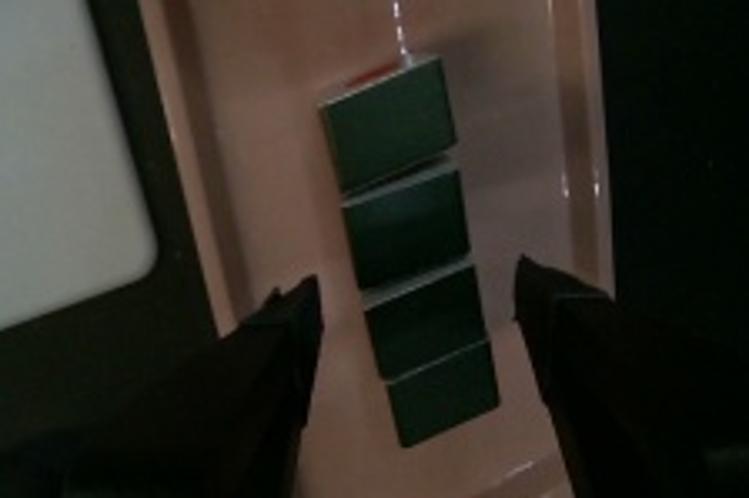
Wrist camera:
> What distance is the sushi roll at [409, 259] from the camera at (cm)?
About 15.8 centimetres
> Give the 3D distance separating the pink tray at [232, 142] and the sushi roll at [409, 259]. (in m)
About 0.071 metres
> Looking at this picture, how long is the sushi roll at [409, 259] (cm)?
About 3.4 centimetres
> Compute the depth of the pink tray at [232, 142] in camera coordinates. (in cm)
About 18.1 centimetres
